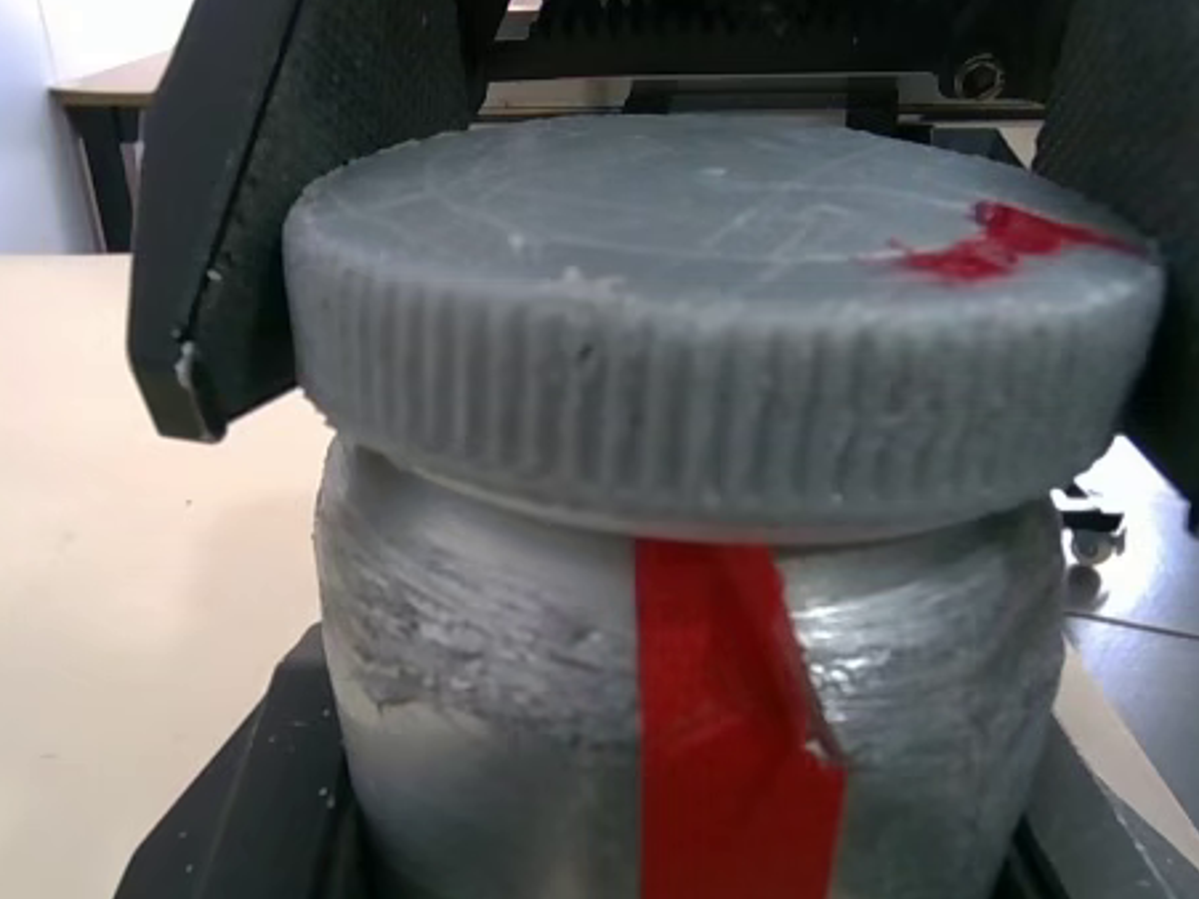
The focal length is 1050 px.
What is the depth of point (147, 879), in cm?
6.2
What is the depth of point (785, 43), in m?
0.106
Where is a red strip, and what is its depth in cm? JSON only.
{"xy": [743, 777], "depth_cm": 5.5}
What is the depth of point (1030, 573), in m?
0.060
